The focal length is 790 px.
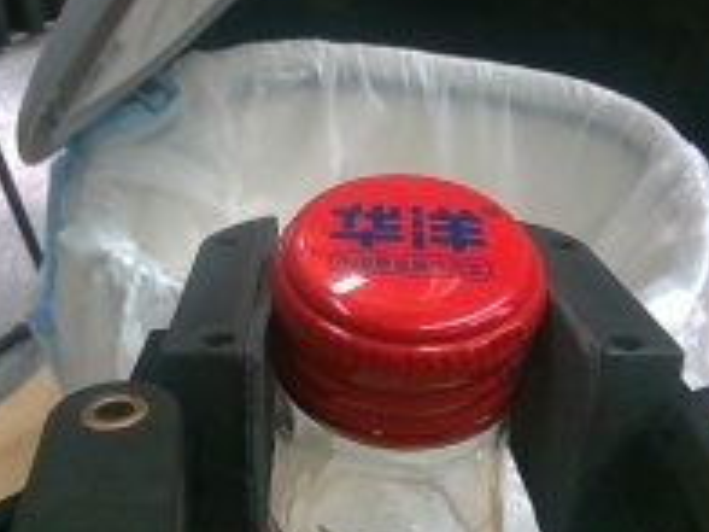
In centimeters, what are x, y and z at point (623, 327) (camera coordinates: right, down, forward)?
(2.7, 0.6, 8.1)

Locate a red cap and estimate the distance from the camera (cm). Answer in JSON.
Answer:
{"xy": [410, 302], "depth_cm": 8.4}

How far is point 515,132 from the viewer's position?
0.344 m

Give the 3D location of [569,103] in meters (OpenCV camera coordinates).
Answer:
(0.089, -0.068, 0.333)

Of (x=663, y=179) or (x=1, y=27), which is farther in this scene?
(x=1, y=27)

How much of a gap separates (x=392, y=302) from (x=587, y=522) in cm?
3.1

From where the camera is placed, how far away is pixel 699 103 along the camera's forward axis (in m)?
1.219

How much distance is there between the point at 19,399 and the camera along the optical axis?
1.629 ft

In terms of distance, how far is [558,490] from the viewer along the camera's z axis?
8.5 centimetres

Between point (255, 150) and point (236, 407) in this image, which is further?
point (255, 150)

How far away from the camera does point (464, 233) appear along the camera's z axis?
0.096 meters

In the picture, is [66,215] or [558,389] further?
[66,215]

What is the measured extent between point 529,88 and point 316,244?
0.878 ft

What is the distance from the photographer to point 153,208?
278 mm

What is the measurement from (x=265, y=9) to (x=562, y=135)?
4.351 feet

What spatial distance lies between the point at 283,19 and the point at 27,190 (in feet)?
2.314

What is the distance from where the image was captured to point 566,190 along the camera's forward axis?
340mm

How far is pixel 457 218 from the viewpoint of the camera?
9.9cm
